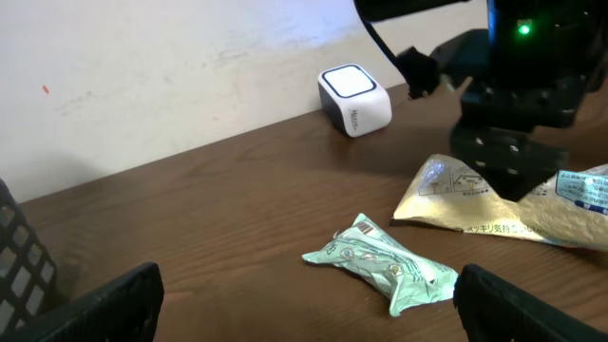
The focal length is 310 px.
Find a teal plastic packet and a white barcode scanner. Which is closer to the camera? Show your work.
Teal plastic packet: pixel (414, 280), depth ≈ 24.1 cm
White barcode scanner: pixel (355, 101), depth ≈ 47.7 cm
Compare the depths: 24.1 < 47.7
Closer: teal plastic packet
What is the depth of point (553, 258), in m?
0.263
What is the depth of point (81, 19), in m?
0.440
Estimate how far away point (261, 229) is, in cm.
35.8
